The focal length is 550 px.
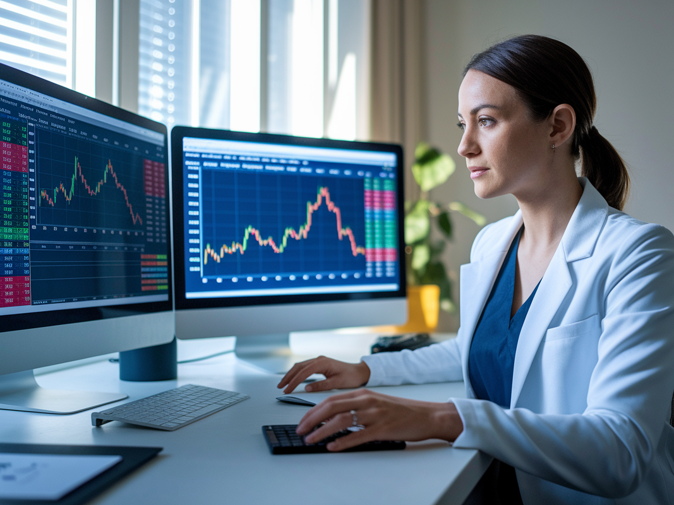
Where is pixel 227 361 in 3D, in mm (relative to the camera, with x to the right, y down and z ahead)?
(-279, 279, 1413)

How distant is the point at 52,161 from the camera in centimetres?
92

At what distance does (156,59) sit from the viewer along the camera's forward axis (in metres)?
1.81

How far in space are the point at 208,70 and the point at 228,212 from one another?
1.05 m

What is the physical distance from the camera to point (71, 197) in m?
0.95

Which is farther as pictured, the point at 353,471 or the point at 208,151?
the point at 208,151

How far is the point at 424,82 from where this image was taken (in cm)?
344

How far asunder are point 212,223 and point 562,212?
2.49ft

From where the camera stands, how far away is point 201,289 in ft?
4.04

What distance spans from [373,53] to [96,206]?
2521mm

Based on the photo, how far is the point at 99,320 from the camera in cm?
99

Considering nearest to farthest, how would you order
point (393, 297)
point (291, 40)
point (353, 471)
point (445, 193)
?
point (353, 471)
point (393, 297)
point (291, 40)
point (445, 193)

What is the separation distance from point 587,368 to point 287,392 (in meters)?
0.52

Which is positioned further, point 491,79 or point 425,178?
point 425,178

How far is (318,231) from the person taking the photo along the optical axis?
1.38 metres

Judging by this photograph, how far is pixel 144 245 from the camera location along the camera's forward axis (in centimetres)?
114

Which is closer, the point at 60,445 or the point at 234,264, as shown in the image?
the point at 60,445

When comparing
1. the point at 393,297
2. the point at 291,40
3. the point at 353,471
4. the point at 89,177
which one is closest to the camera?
the point at 353,471

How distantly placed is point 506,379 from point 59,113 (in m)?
0.92

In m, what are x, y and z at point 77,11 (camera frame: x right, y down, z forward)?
(-0.70, -0.65, 1.49)

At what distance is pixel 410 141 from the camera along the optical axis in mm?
3324

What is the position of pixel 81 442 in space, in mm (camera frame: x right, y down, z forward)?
(-331, 247, 719)

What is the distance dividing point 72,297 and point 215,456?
1.45ft
